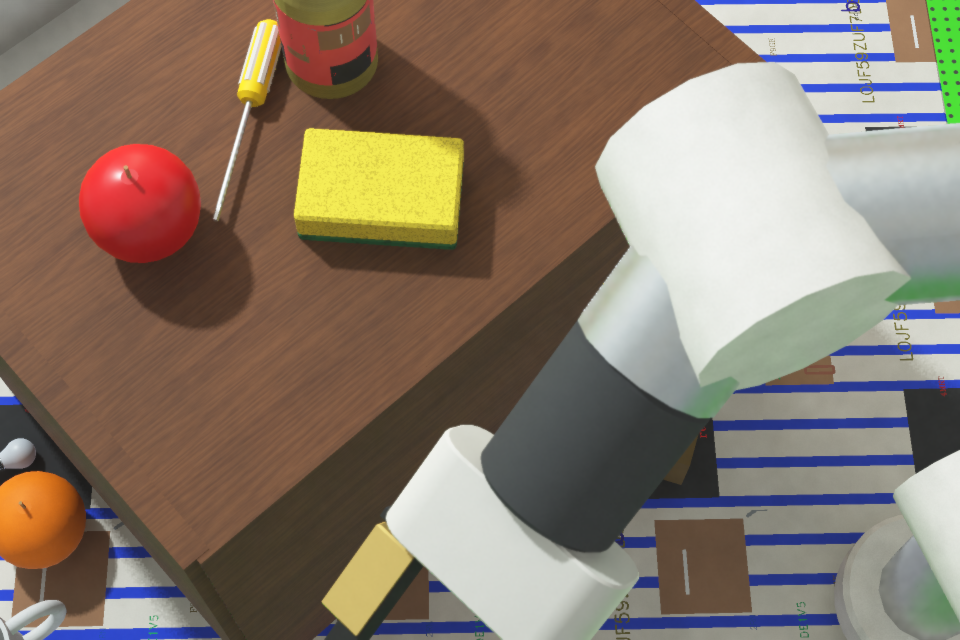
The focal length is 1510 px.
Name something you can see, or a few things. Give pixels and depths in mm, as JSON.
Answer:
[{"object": "sponge", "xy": [379, 189], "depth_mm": 853}]

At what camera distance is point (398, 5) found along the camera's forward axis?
93.7 cm

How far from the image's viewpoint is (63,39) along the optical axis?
127.6 cm

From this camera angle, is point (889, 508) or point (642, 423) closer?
point (642, 423)

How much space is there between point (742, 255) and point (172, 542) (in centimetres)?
37.8

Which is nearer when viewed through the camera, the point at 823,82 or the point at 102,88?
the point at 102,88

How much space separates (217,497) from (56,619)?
322mm

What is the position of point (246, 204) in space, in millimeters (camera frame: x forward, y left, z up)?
(879, 136, 67)

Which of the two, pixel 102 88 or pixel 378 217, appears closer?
pixel 378 217

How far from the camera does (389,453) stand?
0.896 m

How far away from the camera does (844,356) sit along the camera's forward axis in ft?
3.904

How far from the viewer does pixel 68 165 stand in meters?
0.888

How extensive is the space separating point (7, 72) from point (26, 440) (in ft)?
1.074

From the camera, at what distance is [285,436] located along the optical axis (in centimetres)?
82.2

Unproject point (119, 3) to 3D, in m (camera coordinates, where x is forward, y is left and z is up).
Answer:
(1.291, 0.308, 0.270)

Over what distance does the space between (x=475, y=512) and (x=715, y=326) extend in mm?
142

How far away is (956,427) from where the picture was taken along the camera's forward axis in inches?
45.96

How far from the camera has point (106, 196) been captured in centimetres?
81.4
